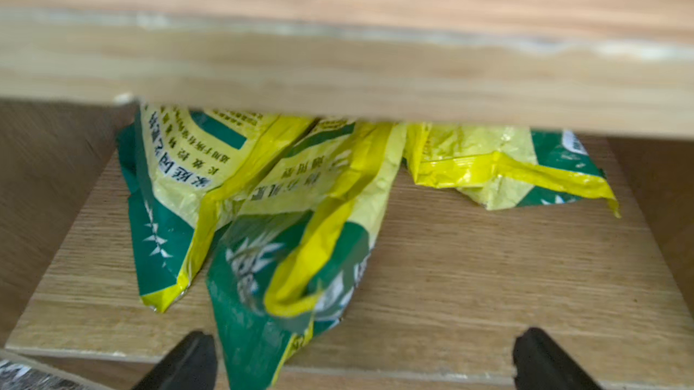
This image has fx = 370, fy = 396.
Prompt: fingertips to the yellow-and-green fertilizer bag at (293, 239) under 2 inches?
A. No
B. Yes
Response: B. Yes

